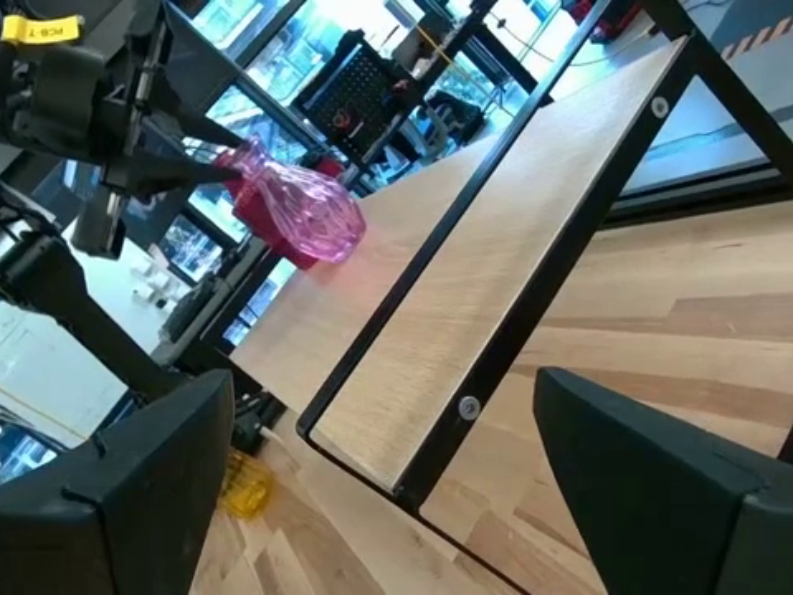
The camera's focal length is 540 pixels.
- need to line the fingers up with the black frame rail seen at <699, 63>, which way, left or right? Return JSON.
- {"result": "right"}
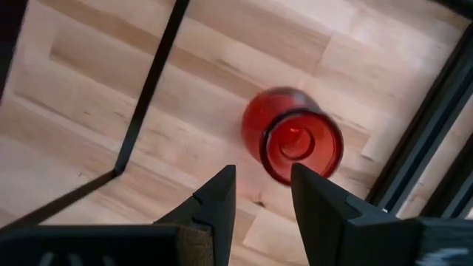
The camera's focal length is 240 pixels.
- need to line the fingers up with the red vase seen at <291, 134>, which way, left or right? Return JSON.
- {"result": "right"}
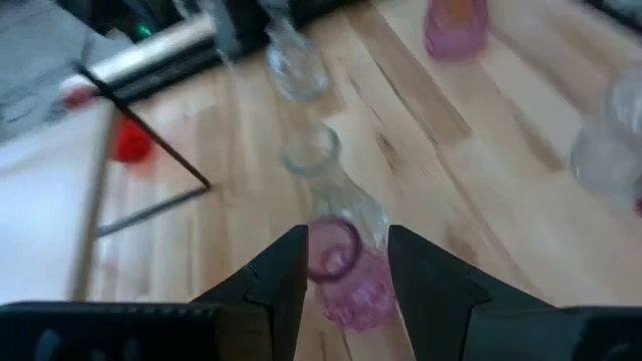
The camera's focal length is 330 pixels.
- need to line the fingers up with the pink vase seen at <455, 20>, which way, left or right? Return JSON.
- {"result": "right"}
